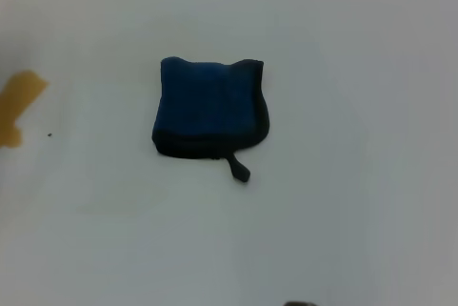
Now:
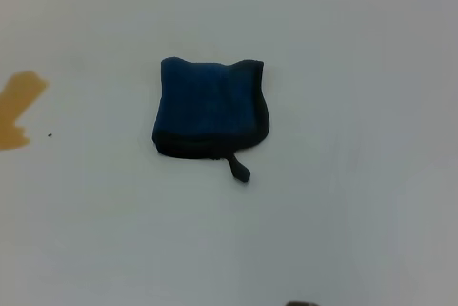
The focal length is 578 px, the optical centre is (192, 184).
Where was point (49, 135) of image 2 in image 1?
[49, 135]
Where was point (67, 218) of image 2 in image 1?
[66, 218]
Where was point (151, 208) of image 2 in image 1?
[151, 208]
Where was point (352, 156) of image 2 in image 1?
[352, 157]
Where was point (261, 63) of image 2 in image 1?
[261, 63]
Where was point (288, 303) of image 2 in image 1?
[287, 303]
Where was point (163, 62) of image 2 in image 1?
[163, 62]
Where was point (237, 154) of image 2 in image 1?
[237, 154]
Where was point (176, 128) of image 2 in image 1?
[176, 127]
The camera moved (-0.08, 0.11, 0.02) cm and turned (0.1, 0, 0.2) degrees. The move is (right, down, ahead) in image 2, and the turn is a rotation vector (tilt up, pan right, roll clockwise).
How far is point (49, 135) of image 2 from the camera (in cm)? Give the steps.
Match in image 1: (49, 135)
Lens distortion: small
Without the rotation = (49, 135) rotated by (-0.1, 0, -0.2) degrees = (49, 137)
Shift in y = 137 − 135 = 2 px, too small to triangulate
Depth ≈ 59.5 cm
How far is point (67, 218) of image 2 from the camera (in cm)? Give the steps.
Match in image 1: (66, 218)
Lens distortion: small
Without the rotation = (66, 218) rotated by (-0.1, 0, -0.2) degrees = (66, 219)
Shift in x = 66 − 67 = -1 px, too small to triangulate
Depth ≈ 54.0 cm
